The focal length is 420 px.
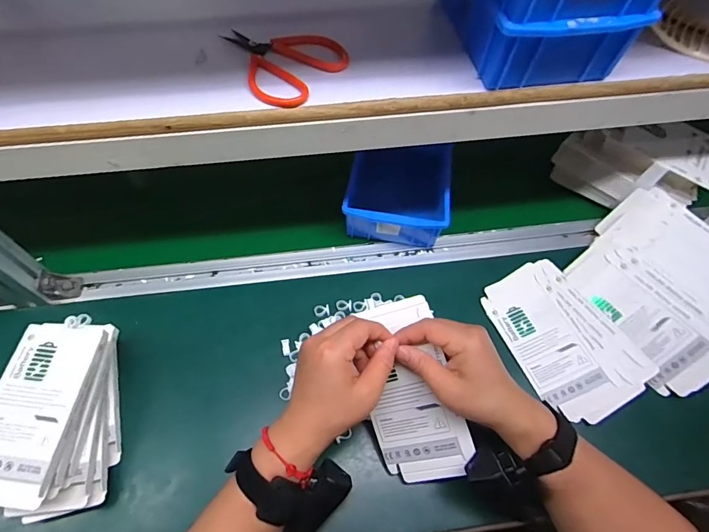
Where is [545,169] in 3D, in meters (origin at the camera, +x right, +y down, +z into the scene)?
(0.278, -0.141, 0.632)

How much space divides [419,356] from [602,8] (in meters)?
0.317

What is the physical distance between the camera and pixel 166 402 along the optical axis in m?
0.448

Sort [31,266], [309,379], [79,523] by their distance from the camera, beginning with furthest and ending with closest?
[31,266]
[79,523]
[309,379]

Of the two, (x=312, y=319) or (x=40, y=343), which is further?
(x=312, y=319)

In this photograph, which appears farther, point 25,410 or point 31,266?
point 31,266

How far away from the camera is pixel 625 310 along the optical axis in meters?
0.516

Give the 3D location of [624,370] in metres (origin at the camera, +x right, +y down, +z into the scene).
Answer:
(0.297, 0.116, 0.481)

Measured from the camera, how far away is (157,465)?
0.419 m

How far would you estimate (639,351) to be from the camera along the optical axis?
494mm

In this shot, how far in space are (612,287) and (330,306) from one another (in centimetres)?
34.3

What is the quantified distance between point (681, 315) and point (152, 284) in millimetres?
630

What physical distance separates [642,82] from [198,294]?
0.527 meters

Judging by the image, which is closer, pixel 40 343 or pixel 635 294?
pixel 40 343

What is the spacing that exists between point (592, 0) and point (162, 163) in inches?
15.19

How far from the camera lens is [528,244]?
0.588 metres

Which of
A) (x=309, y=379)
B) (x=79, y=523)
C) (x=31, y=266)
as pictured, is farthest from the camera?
(x=31, y=266)

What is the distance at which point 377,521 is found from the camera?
422 millimetres

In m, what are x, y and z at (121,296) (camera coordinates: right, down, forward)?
(-0.296, 0.039, 0.514)

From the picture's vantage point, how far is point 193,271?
54.3 centimetres

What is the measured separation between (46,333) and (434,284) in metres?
0.426

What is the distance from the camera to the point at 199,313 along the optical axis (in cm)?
50.3

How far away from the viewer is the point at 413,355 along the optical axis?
0.385m
